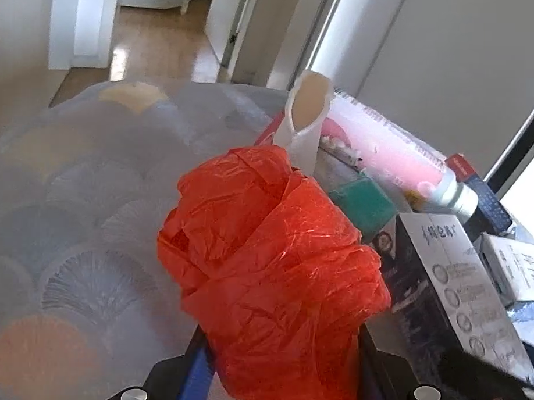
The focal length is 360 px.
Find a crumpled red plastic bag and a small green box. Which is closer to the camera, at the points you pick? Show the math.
Crumpled red plastic bag: at (277, 263), depth ≈ 9.6 cm
Small green box: at (365, 204), depth ≈ 23.5 cm
Depths: 9.6 < 23.5
Answer: crumpled red plastic bag
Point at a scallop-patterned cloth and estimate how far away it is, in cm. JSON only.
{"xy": [21, 263], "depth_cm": 15.7}
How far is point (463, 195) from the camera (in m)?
0.272
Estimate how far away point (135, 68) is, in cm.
196.1
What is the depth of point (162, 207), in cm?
21.4
